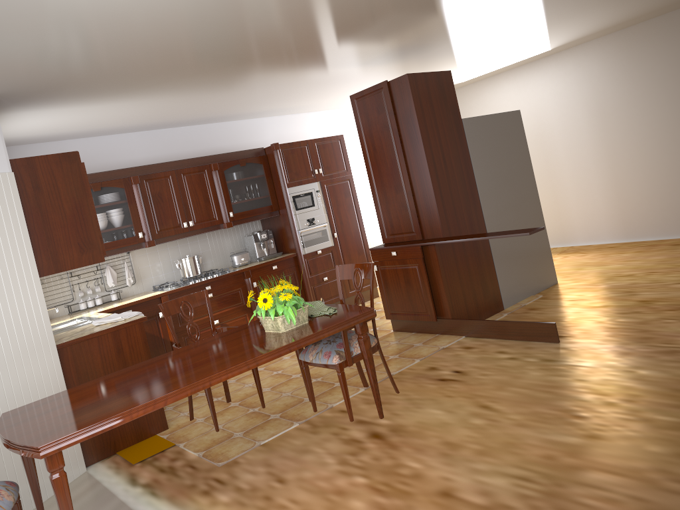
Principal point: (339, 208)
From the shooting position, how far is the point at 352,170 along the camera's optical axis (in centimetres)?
788

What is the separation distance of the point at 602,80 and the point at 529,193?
226 centimetres

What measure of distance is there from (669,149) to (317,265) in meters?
4.15

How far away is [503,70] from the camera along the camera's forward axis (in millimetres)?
7753

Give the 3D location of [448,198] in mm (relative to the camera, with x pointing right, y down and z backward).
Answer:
(920, -83, -4974)

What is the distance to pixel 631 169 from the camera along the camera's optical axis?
6.92 metres

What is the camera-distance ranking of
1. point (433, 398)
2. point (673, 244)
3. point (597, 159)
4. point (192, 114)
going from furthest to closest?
1. point (597, 159)
2. point (673, 244)
3. point (192, 114)
4. point (433, 398)

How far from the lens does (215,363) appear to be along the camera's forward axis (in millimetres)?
2554

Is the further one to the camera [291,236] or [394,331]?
[291,236]

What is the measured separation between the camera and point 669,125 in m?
6.51

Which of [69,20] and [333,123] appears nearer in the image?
[69,20]

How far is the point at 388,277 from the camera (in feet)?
17.1

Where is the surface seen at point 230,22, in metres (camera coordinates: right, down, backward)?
(-0.62, -1.06, -3.35)

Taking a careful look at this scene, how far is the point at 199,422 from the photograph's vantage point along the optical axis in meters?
4.13

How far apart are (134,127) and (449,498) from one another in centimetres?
468

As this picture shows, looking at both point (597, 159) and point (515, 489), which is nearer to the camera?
point (515, 489)

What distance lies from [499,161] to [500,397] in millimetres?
2642

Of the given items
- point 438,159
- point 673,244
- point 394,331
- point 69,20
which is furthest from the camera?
point 673,244

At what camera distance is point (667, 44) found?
251 inches

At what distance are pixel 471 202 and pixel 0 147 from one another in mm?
3601

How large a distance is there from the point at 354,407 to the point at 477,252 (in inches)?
77.0

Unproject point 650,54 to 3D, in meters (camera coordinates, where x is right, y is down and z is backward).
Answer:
(3.45, -1.71, -6.52)

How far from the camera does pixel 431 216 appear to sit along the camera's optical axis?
16.2 ft
